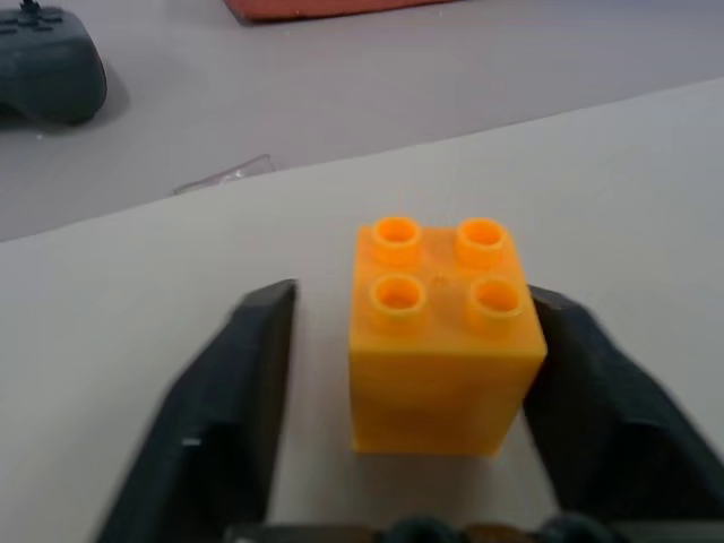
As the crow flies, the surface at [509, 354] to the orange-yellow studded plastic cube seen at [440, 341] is 1.1 cm.
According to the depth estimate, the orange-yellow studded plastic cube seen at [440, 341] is 7.2 cm from the camera.
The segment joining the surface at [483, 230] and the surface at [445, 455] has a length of 4.8 cm.
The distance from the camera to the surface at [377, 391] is 7.8 cm.
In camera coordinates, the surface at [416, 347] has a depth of 7.1 cm.
